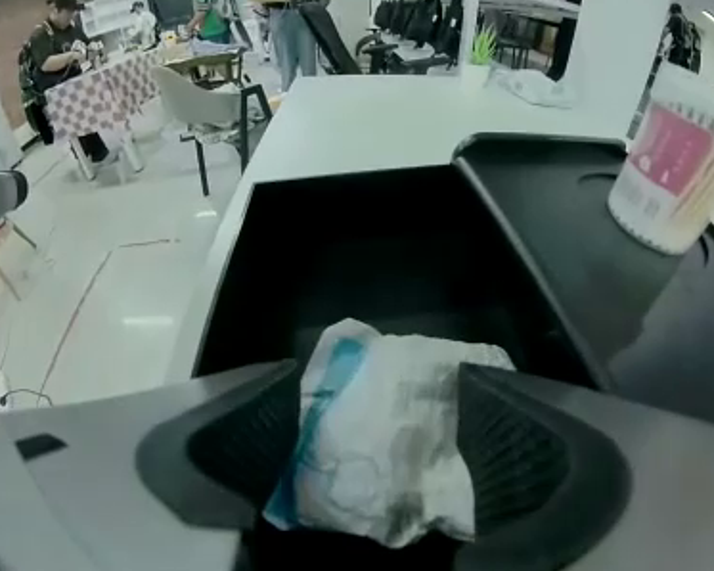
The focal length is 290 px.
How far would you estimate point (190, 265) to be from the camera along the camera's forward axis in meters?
1.29

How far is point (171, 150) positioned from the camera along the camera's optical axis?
6.805 ft

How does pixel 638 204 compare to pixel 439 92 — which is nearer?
pixel 638 204

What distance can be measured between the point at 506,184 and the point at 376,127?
28.1 centimetres

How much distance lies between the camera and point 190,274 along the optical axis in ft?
4.12

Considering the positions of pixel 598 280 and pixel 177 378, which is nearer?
pixel 598 280

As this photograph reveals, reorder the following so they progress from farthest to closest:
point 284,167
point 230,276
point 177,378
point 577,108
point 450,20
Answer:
point 450,20 → point 577,108 → point 284,167 → point 177,378 → point 230,276

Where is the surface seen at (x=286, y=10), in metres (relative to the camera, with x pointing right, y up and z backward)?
(-0.565, 1.938, -1.490)

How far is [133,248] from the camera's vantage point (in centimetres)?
137.4

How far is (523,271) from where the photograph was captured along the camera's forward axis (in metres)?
0.10

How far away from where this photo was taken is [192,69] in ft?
7.06

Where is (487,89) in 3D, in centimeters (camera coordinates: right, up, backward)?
(27.1, 40.0, -47.6)

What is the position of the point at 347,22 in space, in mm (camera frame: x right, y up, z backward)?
(-246, 4394, -3649)

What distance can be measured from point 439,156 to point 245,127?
1129 millimetres

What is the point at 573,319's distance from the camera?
8.5 cm

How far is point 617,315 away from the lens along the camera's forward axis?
0.08 meters

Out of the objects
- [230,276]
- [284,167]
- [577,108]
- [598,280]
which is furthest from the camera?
[577,108]

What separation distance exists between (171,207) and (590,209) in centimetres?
195.5

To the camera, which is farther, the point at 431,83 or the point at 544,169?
the point at 431,83

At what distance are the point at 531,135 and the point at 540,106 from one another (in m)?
0.44

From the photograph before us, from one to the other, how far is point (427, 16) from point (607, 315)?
1.35 meters

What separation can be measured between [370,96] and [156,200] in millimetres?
1790

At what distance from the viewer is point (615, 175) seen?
133 mm
